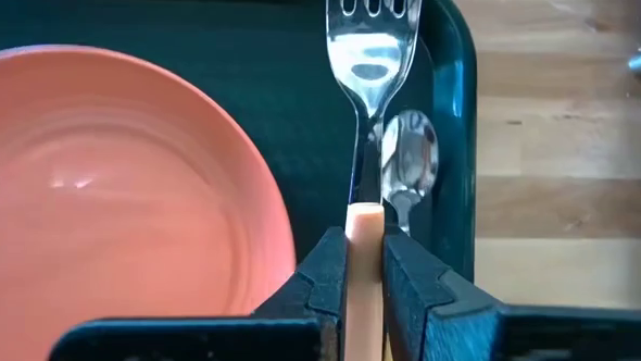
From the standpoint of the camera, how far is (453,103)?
0.742 feet

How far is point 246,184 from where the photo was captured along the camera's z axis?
0.692ft

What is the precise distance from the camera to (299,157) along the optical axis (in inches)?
9.36

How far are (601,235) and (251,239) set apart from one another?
0.829ft

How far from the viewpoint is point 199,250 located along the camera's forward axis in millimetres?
231

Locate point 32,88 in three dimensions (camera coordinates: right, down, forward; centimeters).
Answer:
(-16.6, -5.3, 20.3)

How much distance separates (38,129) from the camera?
218 millimetres

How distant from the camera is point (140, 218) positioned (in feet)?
0.752

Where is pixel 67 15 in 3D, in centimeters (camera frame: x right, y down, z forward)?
(-16.3, -10.6, 22.7)

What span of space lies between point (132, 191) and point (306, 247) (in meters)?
0.120

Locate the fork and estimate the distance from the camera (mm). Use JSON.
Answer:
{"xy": [373, 50], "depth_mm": 108}

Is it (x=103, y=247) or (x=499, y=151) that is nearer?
(x=103, y=247)

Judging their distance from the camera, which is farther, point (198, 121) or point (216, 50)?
point (216, 50)

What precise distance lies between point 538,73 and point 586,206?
0.103 m

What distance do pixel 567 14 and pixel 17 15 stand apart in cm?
37.3

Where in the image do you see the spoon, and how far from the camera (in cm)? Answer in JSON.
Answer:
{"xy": [410, 158], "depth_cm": 22.9}

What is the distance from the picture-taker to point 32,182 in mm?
226

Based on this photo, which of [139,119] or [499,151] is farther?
[499,151]

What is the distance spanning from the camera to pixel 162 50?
9.12 inches
